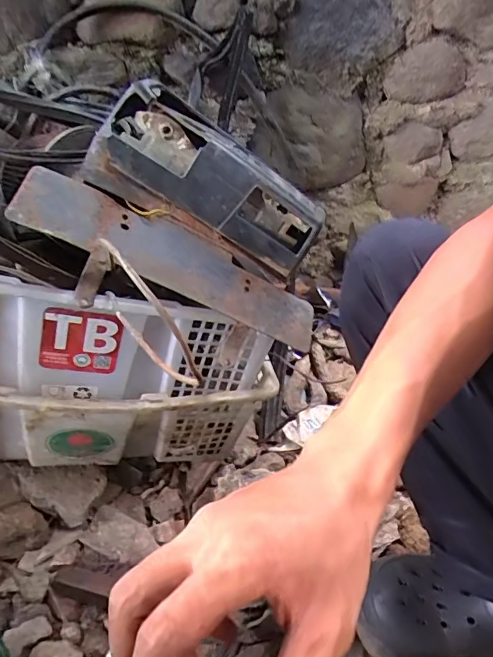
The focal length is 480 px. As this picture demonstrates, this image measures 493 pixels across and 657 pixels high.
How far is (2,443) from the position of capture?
57.6cm

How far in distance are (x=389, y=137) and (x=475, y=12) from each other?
227 mm

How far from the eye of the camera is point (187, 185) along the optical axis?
0.521 meters

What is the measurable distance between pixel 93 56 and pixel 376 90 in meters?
0.486

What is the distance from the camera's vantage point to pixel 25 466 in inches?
24.83

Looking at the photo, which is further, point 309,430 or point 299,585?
point 309,430

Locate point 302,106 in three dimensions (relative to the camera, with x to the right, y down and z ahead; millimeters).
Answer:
(98, -389, 851)

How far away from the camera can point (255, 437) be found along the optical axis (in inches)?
29.85

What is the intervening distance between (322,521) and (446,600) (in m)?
0.394

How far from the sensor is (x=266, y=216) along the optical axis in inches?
21.82

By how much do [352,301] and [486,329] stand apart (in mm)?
164

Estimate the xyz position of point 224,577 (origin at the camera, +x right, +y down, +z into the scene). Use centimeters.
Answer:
(-0.9, 9.9, 19.1)

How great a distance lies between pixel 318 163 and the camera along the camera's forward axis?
0.910 metres

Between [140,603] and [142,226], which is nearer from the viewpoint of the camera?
[140,603]

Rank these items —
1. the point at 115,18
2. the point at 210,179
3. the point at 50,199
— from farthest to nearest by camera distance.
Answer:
1. the point at 115,18
2. the point at 210,179
3. the point at 50,199

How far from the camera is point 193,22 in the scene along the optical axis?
73.6 centimetres

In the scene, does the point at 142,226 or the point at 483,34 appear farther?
the point at 483,34

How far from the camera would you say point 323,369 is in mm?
850

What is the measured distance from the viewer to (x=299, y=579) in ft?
0.655

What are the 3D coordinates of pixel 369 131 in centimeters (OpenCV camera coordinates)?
(23.3, -37.2, 91.5)

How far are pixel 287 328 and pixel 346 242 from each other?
529 mm

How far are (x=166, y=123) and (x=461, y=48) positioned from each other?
63.3cm

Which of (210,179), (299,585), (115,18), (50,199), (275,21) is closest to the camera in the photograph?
(299,585)
